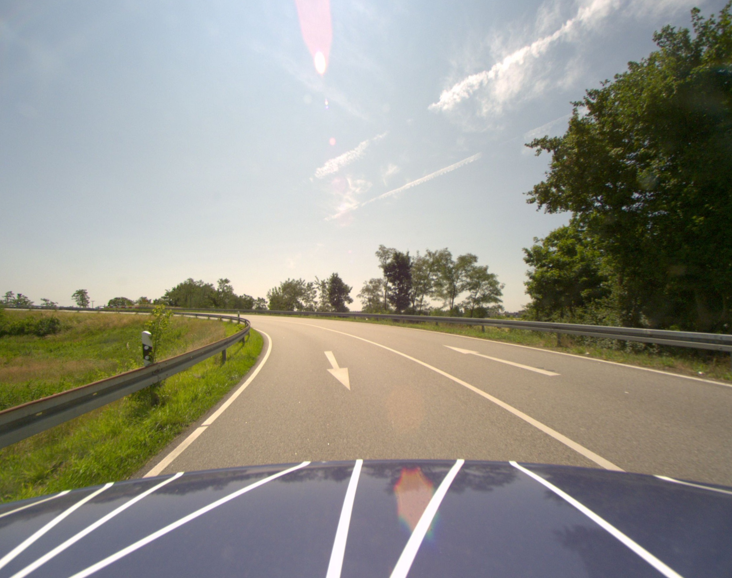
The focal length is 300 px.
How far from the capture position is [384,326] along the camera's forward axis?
2101 centimetres

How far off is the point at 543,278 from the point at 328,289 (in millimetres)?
24319

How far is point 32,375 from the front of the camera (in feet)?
61.0

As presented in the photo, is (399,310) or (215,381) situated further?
(399,310)

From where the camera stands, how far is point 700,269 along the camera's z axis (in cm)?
865

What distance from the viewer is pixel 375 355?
9.81 metres

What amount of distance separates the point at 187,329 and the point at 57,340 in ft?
65.2

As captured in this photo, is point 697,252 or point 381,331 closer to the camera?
point 697,252

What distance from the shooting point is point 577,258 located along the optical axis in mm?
23230

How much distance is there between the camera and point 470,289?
72.7 feet

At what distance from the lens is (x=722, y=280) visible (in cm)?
797

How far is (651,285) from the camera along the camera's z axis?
1081 cm

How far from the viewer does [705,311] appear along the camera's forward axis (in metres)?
9.01

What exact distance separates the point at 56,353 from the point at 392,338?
35415 mm

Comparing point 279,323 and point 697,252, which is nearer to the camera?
point 697,252

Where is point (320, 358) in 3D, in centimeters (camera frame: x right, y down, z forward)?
(-152, 228, 961)

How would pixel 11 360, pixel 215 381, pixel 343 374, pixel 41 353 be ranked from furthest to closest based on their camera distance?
pixel 41 353 → pixel 11 360 → pixel 343 374 → pixel 215 381

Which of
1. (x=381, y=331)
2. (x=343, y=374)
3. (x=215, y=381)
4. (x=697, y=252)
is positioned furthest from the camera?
(x=381, y=331)

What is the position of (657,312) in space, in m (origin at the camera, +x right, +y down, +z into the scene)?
(10.67, 0.89, 11.15)

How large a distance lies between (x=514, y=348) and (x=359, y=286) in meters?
29.7

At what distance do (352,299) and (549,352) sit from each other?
33562 mm

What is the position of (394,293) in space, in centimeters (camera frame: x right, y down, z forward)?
(262, 50, 2846)

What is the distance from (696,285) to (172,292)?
7955 cm
